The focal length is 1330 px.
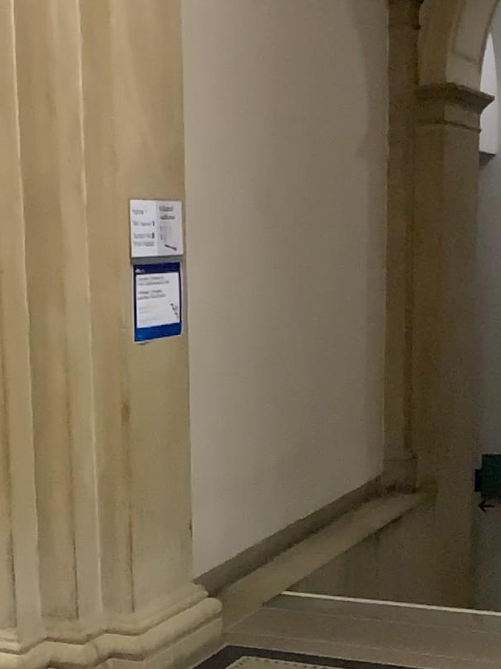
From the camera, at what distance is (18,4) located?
183 inches

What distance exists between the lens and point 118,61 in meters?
4.90

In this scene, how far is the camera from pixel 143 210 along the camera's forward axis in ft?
16.2

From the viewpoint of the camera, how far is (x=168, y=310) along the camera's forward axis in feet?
16.4

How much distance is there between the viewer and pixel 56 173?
4731mm

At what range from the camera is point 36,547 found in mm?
4786
